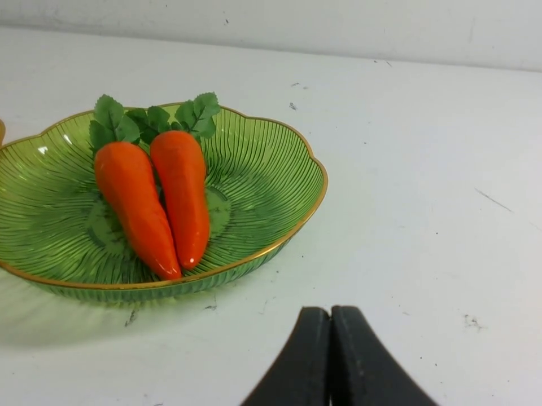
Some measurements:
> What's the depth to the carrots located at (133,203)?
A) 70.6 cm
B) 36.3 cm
B
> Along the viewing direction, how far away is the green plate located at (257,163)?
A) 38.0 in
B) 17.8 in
B
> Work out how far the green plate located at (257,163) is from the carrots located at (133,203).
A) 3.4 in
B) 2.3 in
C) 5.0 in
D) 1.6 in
C
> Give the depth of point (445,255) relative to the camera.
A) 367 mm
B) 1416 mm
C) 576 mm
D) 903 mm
A
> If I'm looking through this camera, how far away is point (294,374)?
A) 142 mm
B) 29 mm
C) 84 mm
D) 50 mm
C
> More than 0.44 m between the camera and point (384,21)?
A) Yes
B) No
A
